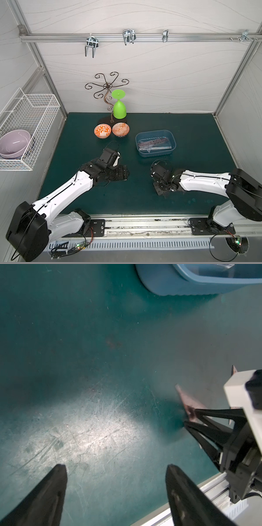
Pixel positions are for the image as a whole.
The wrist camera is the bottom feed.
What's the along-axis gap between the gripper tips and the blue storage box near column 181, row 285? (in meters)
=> 0.150 m.
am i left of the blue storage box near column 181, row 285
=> Yes.
